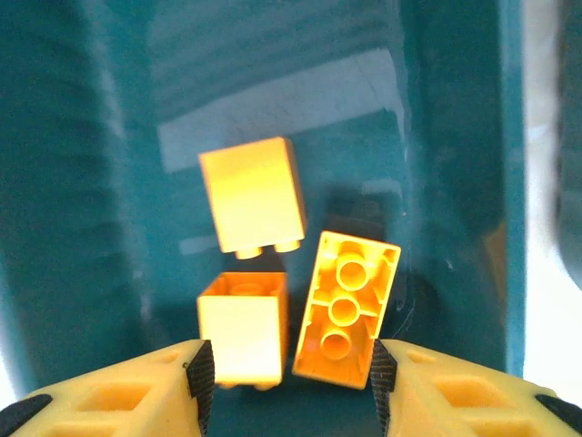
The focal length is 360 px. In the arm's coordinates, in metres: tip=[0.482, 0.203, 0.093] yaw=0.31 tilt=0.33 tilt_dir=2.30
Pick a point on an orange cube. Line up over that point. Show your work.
Orange cube: pixel (243, 305)
Where the gripper would land: (311, 287)
Gap right in the picture ≈ -0.027 m
Gap up in the picture ≈ -0.004 m
Picture right, in the arm's axes = (cos(yaw), sin(yaw)) = (cos(0.31), sin(0.31)) = (0.952, 0.305)
Picture up, in the arm's axes = (-sin(yaw), cos(yaw)) = (-0.305, 0.952)
Move = gap right × picture right + gap up × picture up = -0.027 × (0.952, 0.305) + (-0.004) × (-0.305, 0.952) = (-0.024, -0.012) m
New position = tip + move = (0.482, 0.203) + (-0.024, -0.012) = (0.458, 0.191) m
Length of the move = √((-0.024)² + (-0.012)²) = 0.027 m
Lined up before moving (within 0.02 m)? 0.027 ≥ 0.02, so no
